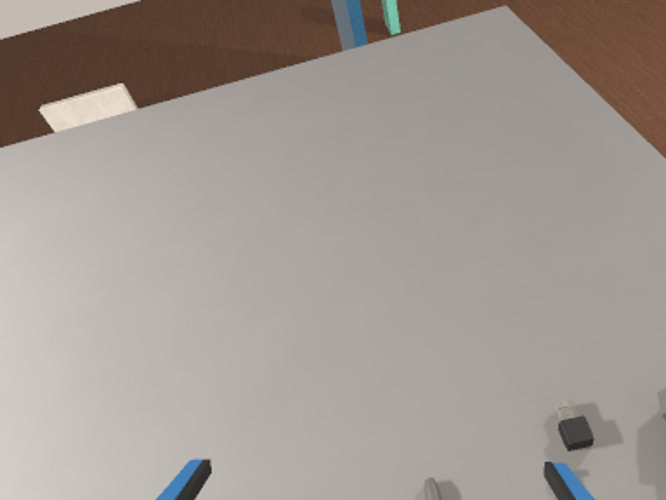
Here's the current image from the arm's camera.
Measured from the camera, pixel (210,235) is 587 mm away.
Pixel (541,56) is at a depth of 691 mm.
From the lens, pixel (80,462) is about 419 mm away.
